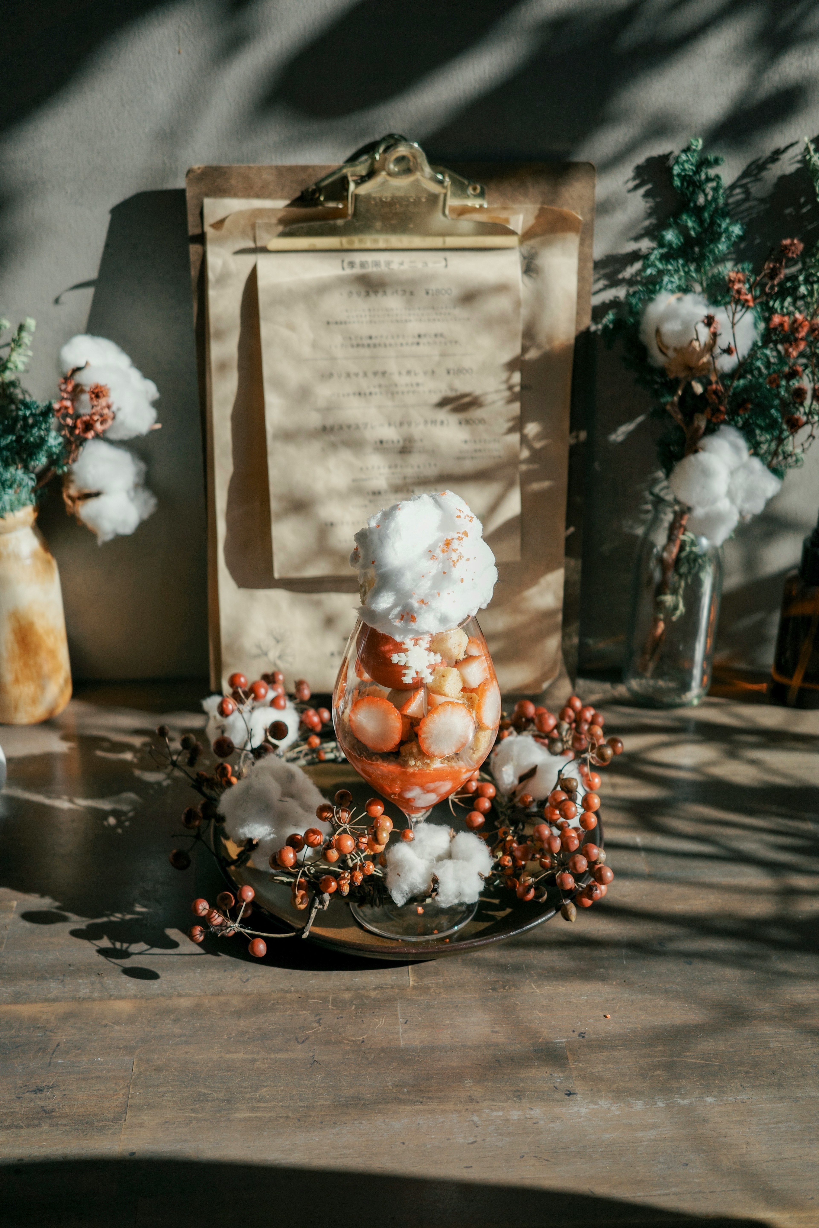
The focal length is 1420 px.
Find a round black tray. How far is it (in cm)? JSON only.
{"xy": [367, 944], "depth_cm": 67.2}
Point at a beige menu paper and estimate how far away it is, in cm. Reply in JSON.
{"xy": [247, 466], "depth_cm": 83.2}
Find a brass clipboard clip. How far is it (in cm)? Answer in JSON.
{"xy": [392, 206], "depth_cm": 79.0}
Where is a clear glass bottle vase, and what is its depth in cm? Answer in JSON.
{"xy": [672, 611], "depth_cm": 86.3}
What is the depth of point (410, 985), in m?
0.68
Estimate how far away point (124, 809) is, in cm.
78.4
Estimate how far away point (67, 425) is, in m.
0.80
